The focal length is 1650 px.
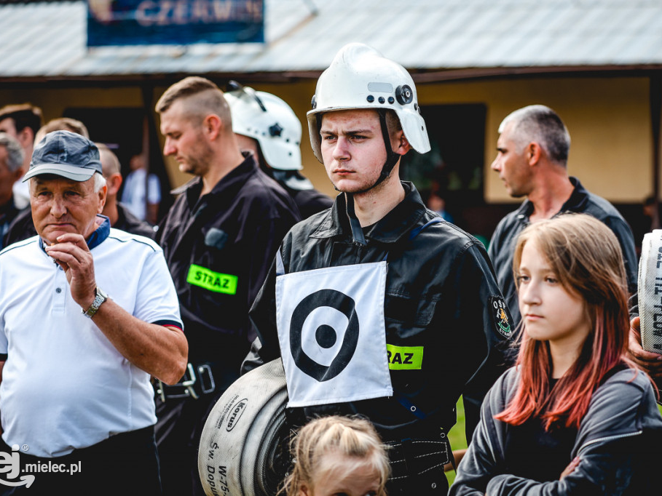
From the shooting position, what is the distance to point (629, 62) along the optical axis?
21.2 m

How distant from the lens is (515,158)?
991cm

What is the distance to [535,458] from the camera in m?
4.45

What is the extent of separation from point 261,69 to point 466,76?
3.70 meters

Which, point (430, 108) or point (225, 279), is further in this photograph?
point (430, 108)

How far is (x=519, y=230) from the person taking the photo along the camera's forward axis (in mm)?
9657

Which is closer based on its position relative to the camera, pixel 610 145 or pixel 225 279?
pixel 225 279

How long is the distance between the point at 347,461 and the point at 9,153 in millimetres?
5982

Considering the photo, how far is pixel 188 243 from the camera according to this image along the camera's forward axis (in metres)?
8.80

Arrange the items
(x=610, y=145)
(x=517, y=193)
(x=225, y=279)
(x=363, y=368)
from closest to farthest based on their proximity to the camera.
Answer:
(x=363, y=368)
(x=225, y=279)
(x=517, y=193)
(x=610, y=145)

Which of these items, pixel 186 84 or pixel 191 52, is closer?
pixel 186 84

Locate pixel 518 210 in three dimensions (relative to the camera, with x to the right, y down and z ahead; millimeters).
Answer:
(1175, -234, 10298)

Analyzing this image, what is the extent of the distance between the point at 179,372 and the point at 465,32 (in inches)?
762

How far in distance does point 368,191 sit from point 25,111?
8146 millimetres

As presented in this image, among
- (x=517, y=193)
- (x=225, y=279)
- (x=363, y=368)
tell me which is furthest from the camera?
(x=517, y=193)

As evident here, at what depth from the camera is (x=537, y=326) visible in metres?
4.58

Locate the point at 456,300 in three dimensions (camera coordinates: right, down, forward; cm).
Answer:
(42, 17, 549)

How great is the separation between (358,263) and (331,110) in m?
0.59

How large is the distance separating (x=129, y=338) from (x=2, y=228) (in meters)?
4.51

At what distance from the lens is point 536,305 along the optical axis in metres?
4.59

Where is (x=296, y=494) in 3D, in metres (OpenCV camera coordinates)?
(-0.11, 0.79, 5.27)

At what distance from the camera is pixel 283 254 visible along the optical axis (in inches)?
245

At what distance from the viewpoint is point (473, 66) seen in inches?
904
